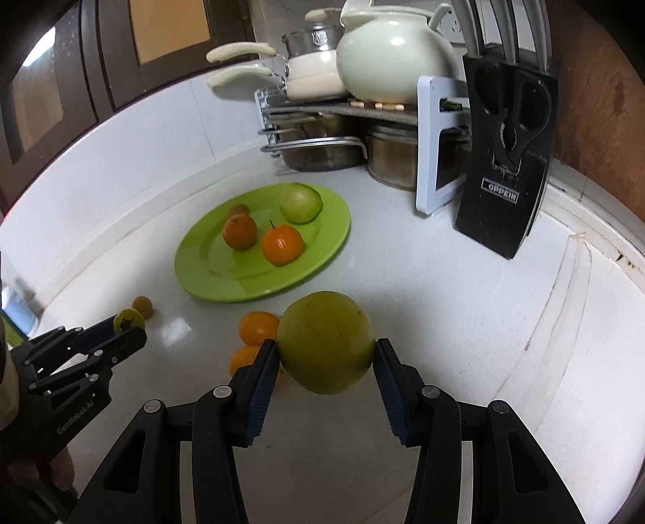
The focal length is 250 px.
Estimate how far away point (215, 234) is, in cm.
31.0
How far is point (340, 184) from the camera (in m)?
0.37
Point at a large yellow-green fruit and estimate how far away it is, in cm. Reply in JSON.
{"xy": [325, 342], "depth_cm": 10.3}
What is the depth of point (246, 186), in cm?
43.2
